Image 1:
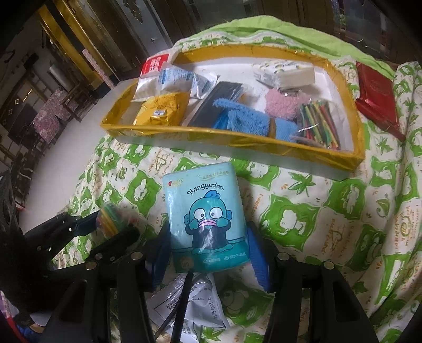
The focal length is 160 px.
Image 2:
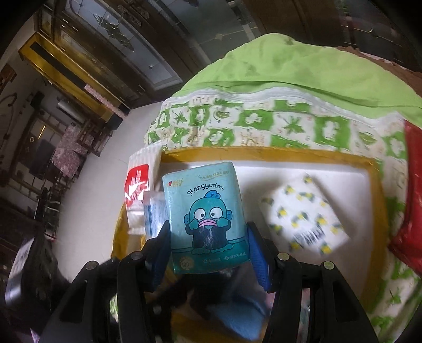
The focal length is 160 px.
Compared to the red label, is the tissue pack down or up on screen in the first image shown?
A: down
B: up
A

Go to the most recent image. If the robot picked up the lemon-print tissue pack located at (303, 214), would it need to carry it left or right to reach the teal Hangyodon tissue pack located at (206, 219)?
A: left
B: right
A

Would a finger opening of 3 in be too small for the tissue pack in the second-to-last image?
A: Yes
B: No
B

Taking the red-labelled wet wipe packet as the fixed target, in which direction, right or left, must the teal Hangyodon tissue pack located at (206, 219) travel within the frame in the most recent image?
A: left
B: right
A

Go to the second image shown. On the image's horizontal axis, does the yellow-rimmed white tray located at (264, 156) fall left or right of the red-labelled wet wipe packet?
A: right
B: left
A

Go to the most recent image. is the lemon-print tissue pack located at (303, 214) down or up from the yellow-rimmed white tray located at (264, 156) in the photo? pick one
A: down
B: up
A

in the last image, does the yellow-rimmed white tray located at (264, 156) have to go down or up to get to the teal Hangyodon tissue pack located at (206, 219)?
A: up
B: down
B

